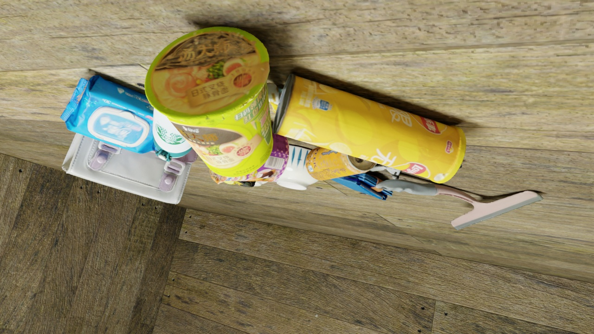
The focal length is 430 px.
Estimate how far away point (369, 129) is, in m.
0.45
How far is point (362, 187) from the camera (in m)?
0.84
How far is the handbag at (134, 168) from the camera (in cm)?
76.4
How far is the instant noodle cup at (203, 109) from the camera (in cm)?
42.2
